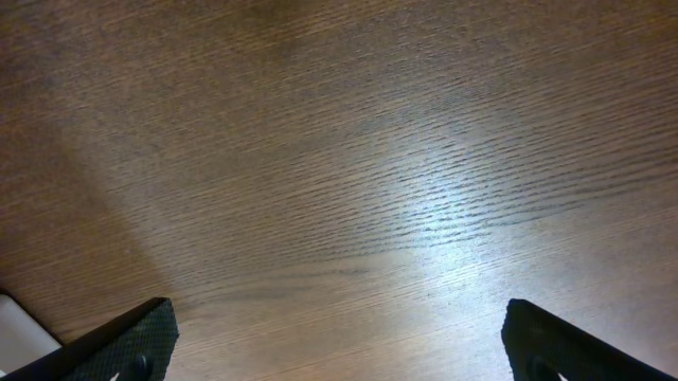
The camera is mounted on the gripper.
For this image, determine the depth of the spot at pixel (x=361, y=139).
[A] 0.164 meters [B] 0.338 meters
[A]
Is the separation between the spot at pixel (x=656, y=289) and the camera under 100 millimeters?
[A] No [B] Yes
[A]
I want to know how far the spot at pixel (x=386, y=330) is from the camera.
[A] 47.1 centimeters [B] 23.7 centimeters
[B]
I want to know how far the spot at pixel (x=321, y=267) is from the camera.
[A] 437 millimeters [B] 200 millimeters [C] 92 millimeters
[B]
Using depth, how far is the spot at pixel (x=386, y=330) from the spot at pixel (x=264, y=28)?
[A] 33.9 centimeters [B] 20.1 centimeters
[B]
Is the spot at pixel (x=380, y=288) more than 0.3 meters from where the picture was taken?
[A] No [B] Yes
[A]
